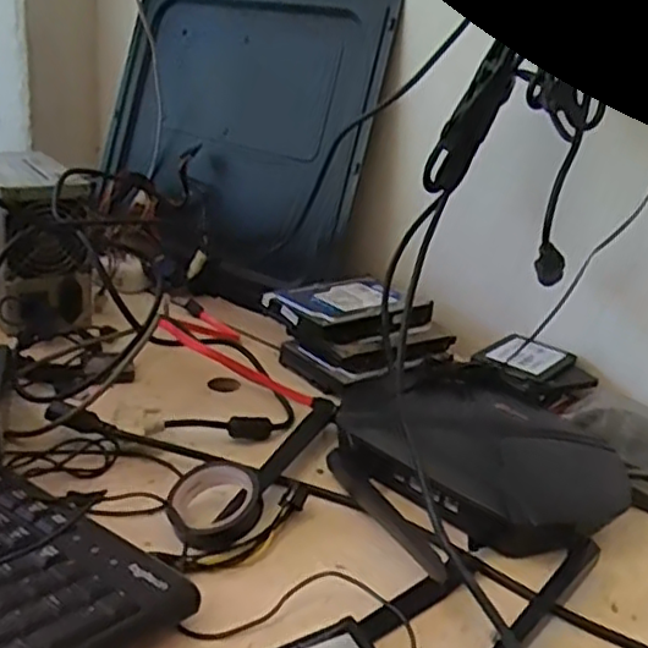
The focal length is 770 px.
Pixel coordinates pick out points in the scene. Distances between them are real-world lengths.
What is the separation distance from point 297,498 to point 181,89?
0.523 metres

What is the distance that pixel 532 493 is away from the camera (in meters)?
0.511

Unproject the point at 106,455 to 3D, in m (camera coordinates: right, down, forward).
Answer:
(-0.155, 0.094, 0.547)

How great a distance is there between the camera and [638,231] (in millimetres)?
633

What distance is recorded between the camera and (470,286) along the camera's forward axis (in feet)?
2.363

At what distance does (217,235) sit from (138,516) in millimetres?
390

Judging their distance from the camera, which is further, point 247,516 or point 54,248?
point 54,248

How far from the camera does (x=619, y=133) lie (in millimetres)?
603

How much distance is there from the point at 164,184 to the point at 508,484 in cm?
53.3

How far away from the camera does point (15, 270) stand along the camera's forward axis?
69.1 centimetres

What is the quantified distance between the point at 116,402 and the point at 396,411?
0.212m

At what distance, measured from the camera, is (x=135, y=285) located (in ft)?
2.781

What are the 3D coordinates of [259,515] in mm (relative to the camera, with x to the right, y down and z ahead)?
(-42, 124, 495)

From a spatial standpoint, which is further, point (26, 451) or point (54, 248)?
point (54, 248)

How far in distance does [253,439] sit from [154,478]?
0.089 meters

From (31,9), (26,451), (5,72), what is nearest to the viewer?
(26,451)

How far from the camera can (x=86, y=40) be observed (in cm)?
94.1

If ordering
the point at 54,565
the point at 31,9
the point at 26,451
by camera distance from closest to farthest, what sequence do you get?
the point at 54,565 → the point at 26,451 → the point at 31,9

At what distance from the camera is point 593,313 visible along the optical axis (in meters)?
0.676

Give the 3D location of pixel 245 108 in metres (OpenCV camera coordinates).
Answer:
(-0.084, -0.229, 0.829)

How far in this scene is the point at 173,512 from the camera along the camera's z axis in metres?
0.487

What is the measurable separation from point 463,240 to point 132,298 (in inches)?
14.67

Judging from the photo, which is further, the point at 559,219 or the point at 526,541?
the point at 559,219
